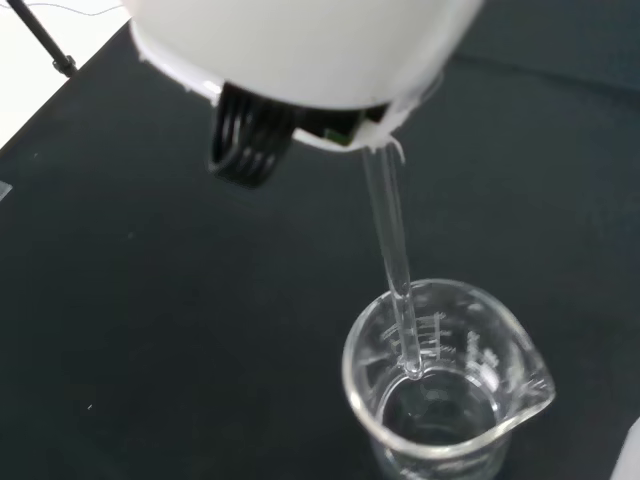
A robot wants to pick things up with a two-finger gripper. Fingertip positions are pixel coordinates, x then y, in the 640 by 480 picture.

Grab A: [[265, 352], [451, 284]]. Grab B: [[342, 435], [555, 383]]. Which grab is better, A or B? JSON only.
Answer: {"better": "B", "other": "slips"}

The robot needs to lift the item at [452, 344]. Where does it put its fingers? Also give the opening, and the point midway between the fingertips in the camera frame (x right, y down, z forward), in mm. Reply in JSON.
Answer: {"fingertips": [[334, 389], [562, 384]], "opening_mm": 90, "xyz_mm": [49, 59, 247]}

